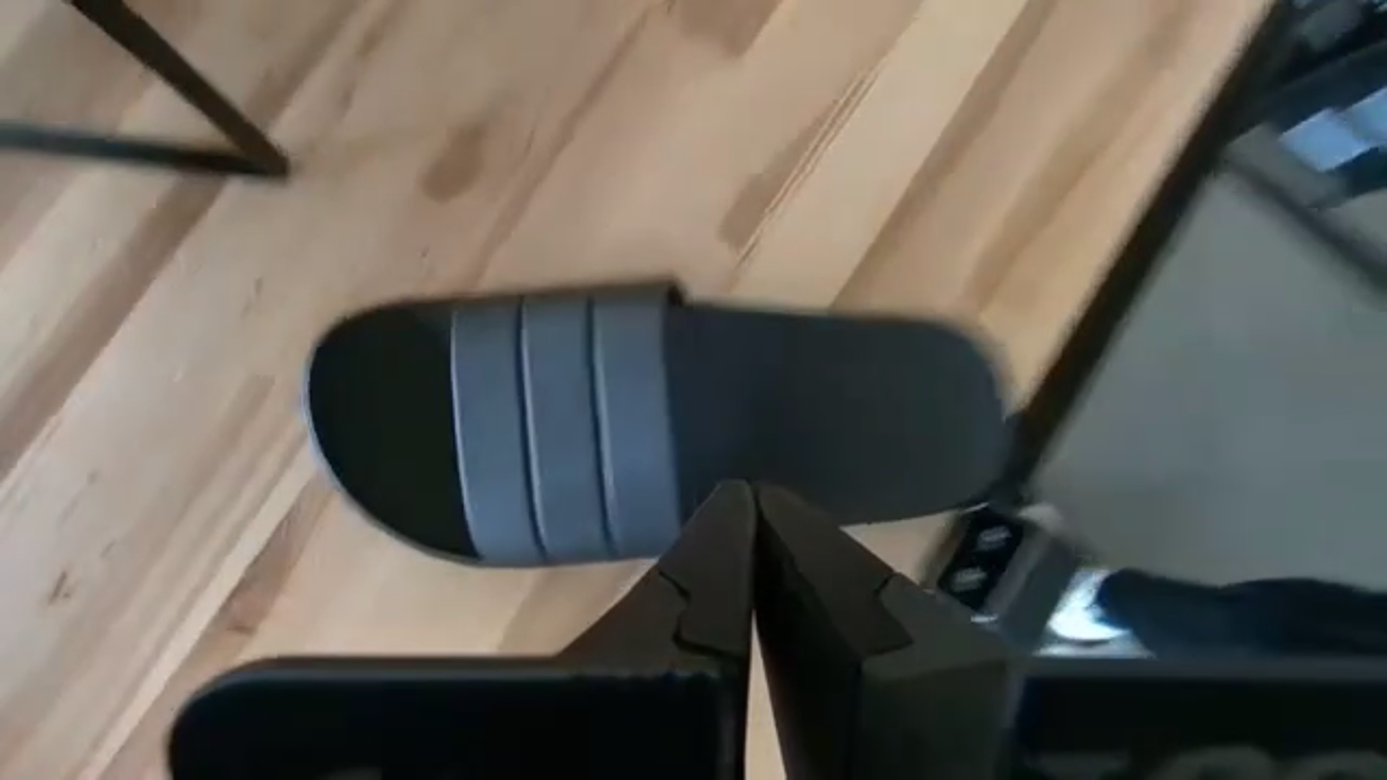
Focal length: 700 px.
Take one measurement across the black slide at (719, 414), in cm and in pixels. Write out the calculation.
Real size: about 26.2 cm
Endpoints: (316, 445), (999, 394)
Apparent size = sqrt((999 - 316)^2 + (445 - 394)^2) = 685 px
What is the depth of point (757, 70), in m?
0.288
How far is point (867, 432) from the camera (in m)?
0.265
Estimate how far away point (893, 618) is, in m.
0.065
